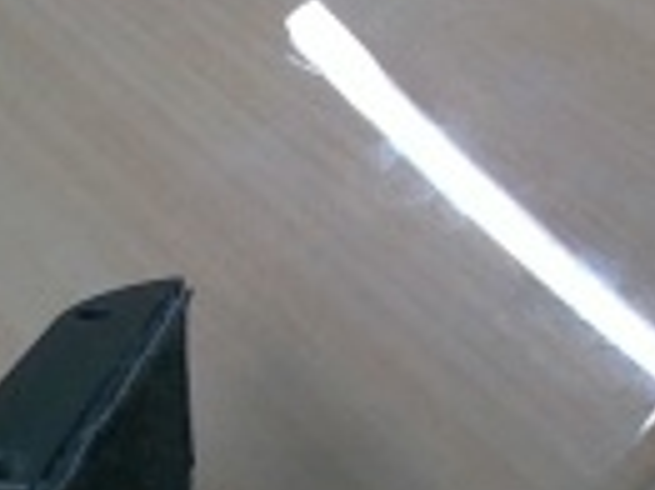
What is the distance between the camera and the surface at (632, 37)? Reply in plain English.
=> The surface at (632, 37) appears at a camera distance of 0.138 meters.
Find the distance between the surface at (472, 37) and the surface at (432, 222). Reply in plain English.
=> The surface at (432, 222) lies at a distance from the surface at (472, 37) of about 0.029 meters.
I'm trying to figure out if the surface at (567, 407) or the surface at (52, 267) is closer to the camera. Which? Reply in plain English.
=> Comparing the surface at (567, 407) and the surface at (52, 267), the smaller distance from the camera belongs to the surface at (567, 407).
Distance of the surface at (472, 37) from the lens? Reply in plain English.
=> The depth of the surface at (472, 37) is 0.143 meters.
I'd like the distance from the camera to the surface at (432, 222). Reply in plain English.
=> Looking through the camera, the surface at (432, 222) is about 0.130 meters away.
